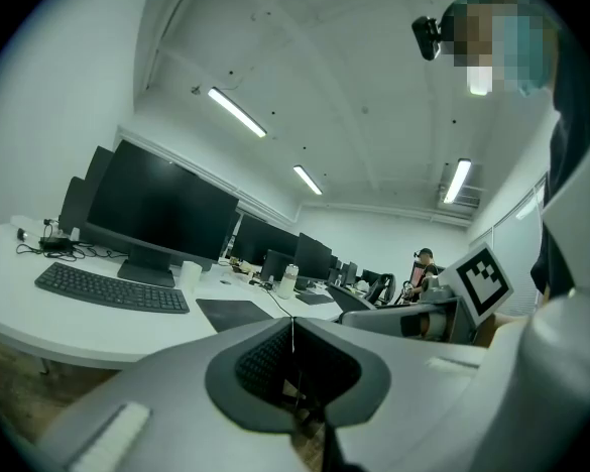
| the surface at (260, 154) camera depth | 3.8 m |
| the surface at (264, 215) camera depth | 4.5 m |
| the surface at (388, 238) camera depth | 3.7 m |
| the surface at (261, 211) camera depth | 4.3 m |
